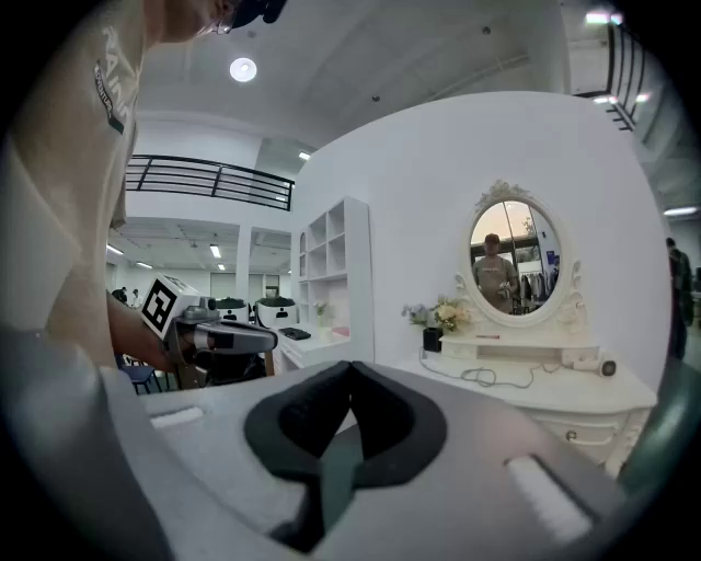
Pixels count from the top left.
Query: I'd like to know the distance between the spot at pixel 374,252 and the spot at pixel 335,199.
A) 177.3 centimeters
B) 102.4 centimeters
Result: B
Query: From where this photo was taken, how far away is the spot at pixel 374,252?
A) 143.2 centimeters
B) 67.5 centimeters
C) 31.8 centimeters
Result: A
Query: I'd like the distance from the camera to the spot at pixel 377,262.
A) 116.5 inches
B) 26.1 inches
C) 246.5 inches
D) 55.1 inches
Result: D
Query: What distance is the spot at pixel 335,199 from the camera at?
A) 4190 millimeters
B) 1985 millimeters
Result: B
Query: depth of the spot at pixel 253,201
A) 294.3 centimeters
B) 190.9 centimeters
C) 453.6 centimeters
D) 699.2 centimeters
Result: A
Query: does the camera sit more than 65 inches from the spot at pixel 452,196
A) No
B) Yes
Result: A
